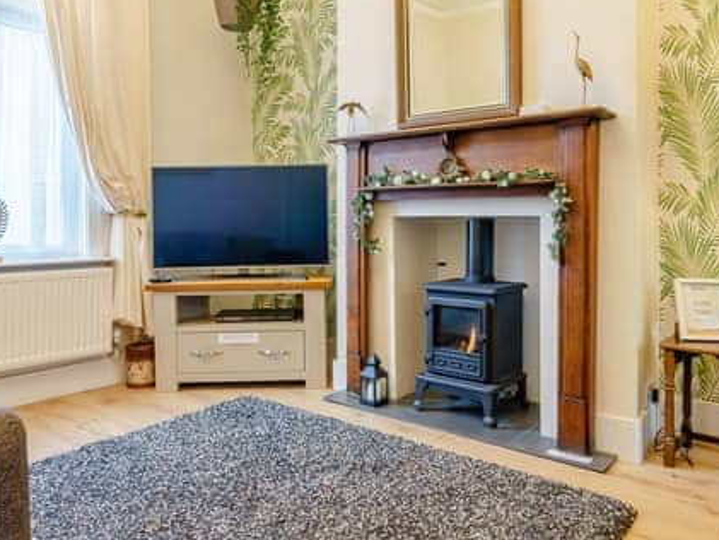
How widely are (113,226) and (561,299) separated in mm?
2471

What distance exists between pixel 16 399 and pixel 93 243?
35.2 inches

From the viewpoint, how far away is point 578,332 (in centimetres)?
237

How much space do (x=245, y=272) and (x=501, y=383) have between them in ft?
5.51

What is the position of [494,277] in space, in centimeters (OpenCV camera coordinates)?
(69, 3, 301)

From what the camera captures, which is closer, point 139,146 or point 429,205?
point 429,205

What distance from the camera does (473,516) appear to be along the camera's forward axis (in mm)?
1881

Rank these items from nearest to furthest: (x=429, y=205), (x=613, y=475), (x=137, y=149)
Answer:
1. (x=613, y=475)
2. (x=429, y=205)
3. (x=137, y=149)

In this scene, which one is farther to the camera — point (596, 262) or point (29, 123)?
point (29, 123)

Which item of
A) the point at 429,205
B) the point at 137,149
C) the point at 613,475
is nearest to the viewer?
the point at 613,475

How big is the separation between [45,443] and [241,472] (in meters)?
1.00

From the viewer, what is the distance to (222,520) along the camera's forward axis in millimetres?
1883

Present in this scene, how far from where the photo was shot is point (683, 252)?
2.49 m

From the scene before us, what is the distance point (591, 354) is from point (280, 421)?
1392mm

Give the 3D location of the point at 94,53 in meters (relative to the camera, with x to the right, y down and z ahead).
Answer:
(-1.45, -1.19, 3.15)

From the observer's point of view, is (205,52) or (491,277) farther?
(205,52)

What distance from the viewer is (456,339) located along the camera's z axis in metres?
2.89

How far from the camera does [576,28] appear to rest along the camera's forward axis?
2377 millimetres

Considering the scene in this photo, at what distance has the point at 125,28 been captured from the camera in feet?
10.9

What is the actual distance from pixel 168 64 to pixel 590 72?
2.64 metres

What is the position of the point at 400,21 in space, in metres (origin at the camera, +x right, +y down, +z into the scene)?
(0.21, -1.25, 2.86)

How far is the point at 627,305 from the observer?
7.69 feet

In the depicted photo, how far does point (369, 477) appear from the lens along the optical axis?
7.10ft
